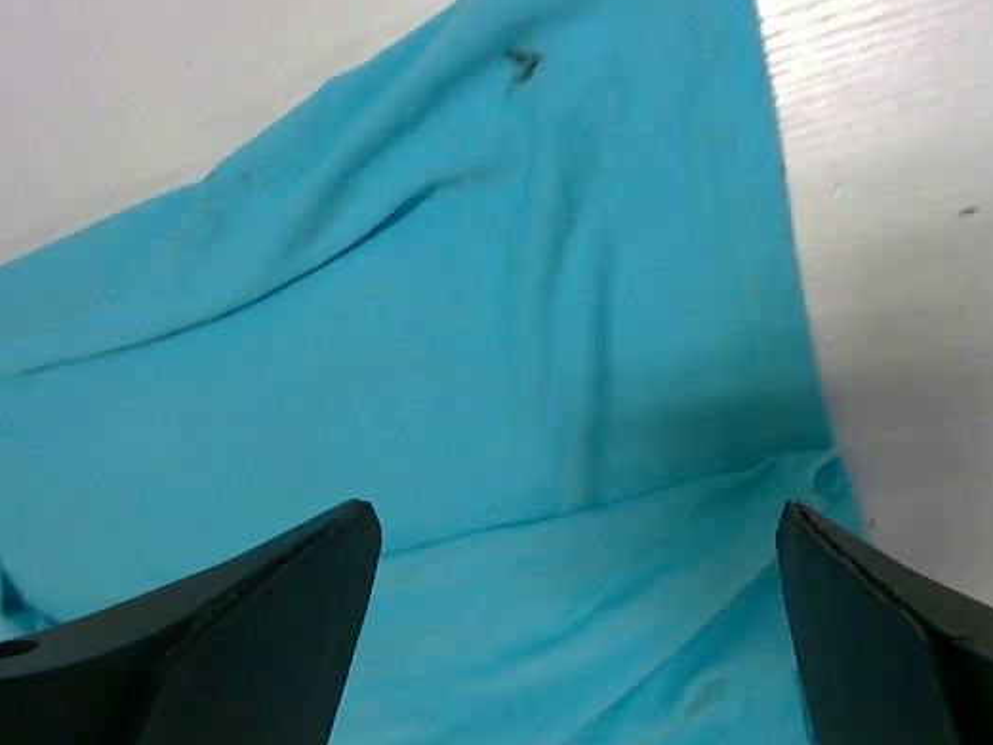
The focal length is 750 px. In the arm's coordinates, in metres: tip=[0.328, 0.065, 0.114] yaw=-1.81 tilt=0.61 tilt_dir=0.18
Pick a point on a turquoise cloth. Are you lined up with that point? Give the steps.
Turquoise cloth: pixel (486, 302)
Going straight down, the gripper lands at: (676, 388)
Offset right in the image ≈ -0.065 m
Offset up in the image ≈ 0.024 m
Image right, in the arm's axes = (cos(yaw), sin(yaw)) = (cos(-1.81), sin(-1.81)) = (-0.237, -0.972)
Image up, in the arm's axes = (-sin(yaw), cos(yaw)) = (0.972, -0.237)
Move = offset right × image right + offset up × image up = -0.065 × (-0.237, -0.972) + 0.024 × (0.972, -0.237) = (0.039, 0.057) m
New position = tip + move = (0.328, 0.065) + (0.039, 0.057) = (0.367, 0.122) m
Distance to move = √(0.039² + 0.057²) = 0.069 m
Lined up (within 0.02 m)? 0.069 ≥ 0.02, so no
